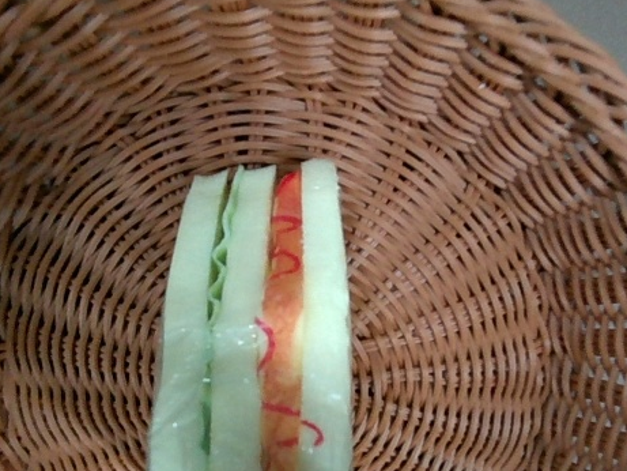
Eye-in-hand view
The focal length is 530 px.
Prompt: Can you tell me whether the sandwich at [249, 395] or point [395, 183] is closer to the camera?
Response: the sandwich at [249, 395]

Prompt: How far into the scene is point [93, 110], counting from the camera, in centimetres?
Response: 18.3 centimetres

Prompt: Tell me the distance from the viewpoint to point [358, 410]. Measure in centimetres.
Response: 20.2 centimetres

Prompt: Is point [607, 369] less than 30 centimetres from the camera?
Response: yes

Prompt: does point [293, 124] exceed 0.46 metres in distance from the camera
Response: no

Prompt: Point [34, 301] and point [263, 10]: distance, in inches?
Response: 5.3 inches

